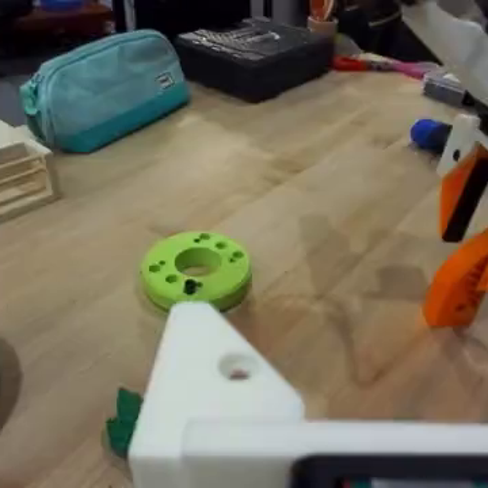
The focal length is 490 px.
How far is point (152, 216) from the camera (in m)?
0.483
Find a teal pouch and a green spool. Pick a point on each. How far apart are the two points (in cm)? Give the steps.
Teal pouch: at (109, 87), depth ≈ 57.8 cm
Green spool: at (195, 270), depth ≈ 42.3 cm
Offset in the image plane ≈ 24.7 cm
Depth offset = 57.8 − 42.3 = 15.5 cm
Straight-line distance = √(offset in the image plane² + depth offset²) = √(24.7² + 15.5²) = 29.2 cm
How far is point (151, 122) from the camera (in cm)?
64.5
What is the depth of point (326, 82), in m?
0.833
